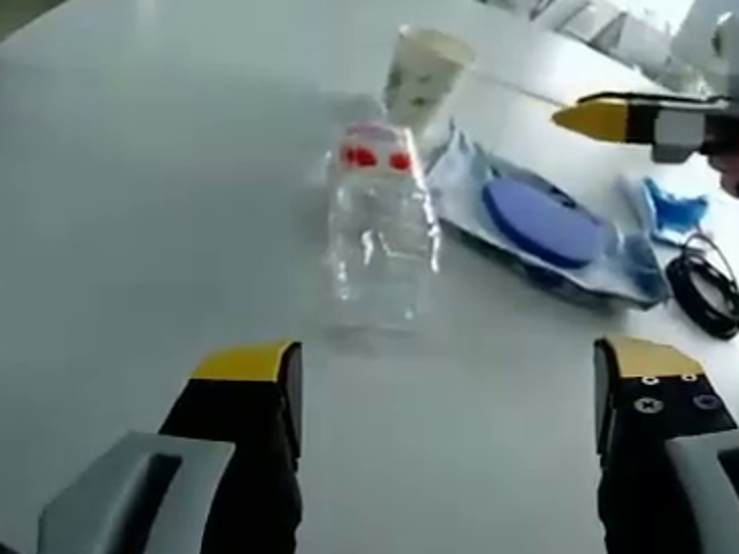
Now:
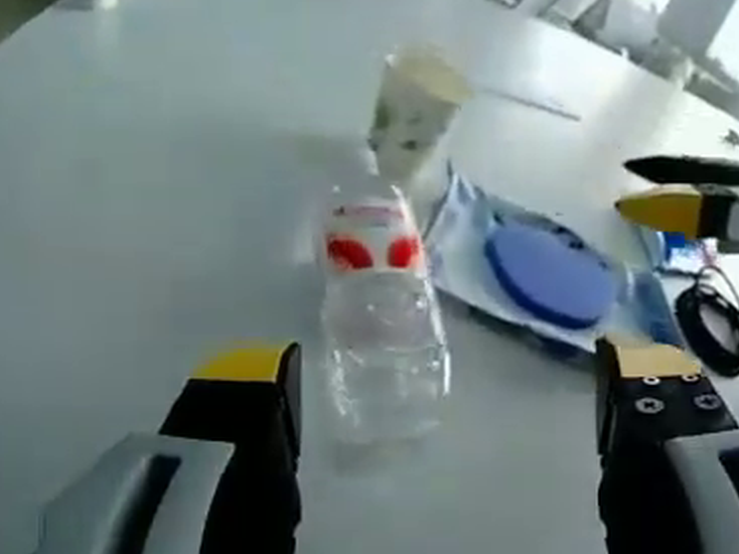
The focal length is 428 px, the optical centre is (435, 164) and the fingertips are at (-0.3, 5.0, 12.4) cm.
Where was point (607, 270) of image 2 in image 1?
[597, 226]
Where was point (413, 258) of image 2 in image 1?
[413, 166]
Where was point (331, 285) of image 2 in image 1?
[338, 190]
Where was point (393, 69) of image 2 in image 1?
[406, 38]
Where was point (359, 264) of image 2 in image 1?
[364, 163]
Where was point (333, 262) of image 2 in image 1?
[341, 166]
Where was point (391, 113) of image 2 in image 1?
[403, 74]
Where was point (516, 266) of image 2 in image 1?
[509, 209]
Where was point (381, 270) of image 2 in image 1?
[384, 170]
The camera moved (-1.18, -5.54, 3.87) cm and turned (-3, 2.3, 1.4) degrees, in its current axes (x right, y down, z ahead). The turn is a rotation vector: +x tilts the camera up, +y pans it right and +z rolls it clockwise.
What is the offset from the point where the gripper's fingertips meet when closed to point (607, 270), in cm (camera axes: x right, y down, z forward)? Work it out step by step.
Same point in image 1: (597, 226)
Lens distortion: too large to triangulate
Depth ≈ 32.1 cm
Right of the camera ≈ 13.9 cm
Down from the camera ≈ 8.6 cm
Offset = (right, down, depth) − fingertips = (13.9, 8.6, 32.1) − (-0.3, 5.0, 12.4) = (14.2, 3.6, 19.7) cm
Between the fingers? no
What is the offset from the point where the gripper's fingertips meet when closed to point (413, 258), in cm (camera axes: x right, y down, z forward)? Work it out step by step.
Same point in image 1: (413, 166)
Lens distortion: small
Corrected for the turn = (413, 166) rotated by (3, -2.3, -1.4) degrees = (395, 144)
Disparity in y = 144 − 258 = -114 px
Pixels from centre = 144 − 164 = -20 px
Depth = (focal length × move down − pixels from centre × move ahead) / disparity = (428 × (-5.54) − (-20) × 3.87) / (-114) = (-2371.12 − (-77.4)) / (-114) = -2293.72 / (-114) = 20.1 cm
Right of the camera = (x − centre x) × depth / focal length = (413 − 435) × 20.1 / 428 = -1.0 cm
Down from the camera = (y − centre y) × depth / focal length = (258 − 164) × 20.1 / 428 = 4.4 cm
Offset = (right, down, depth) − fingertips = (-1.0, 4.4, 20.1) − (-0.3, 5.0, 12.4) = (-0.7, -0.6, 7.7) cm
Between the fingers? no
